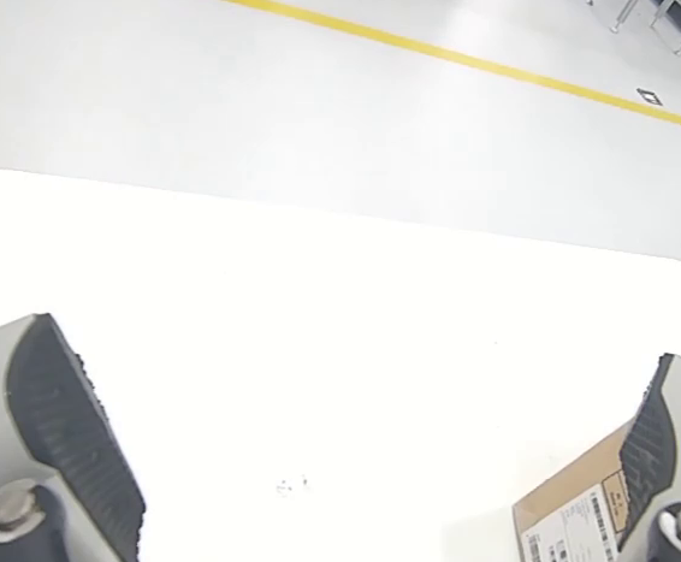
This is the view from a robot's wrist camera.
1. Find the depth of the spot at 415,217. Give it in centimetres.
It's about 170.5 centimetres away.
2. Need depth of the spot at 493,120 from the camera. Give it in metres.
About 2.241 metres from the camera.
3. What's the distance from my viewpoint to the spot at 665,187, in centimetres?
Around 237.6 centimetres.
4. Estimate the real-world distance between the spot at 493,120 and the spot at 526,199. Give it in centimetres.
I'd say 44.3 centimetres.
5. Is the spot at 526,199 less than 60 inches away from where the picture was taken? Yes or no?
no
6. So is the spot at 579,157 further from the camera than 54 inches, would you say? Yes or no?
yes
